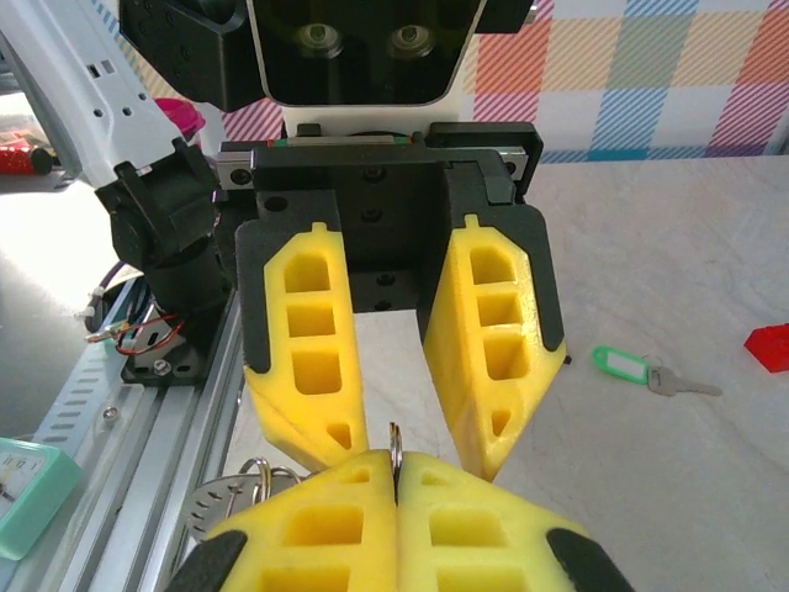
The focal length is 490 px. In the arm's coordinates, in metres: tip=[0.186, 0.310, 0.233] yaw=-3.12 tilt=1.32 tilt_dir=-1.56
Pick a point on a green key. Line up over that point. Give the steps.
Green key: at (621, 364)
Where the gripper would land: below the picture
Gap right in the picture ≈ 0.185 m
Gap up in the picture ≈ 0.207 m
Picture right, in the arm's axes = (cos(yaw), sin(yaw)) = (cos(-3.12), sin(-3.12)) = (-1.000, -0.022)
Picture up, in the arm's axes = (-sin(yaw), cos(yaw)) = (0.022, -1.000)
Move = gap right * picture right + gap up * picture up = 0.185 * (-1.000, -0.022) + 0.207 * (0.022, -1.000) = (-0.180, -0.211) m
New position = tip + move = (0.186, 0.310) + (-0.180, -0.211) = (0.006, 0.099) m
Distance to move = sqrt((-0.180)^2 + (-0.211)^2) = 0.277 m
Lined up before moving (within 0.02 m)? 0.277 >= 0.02, so no
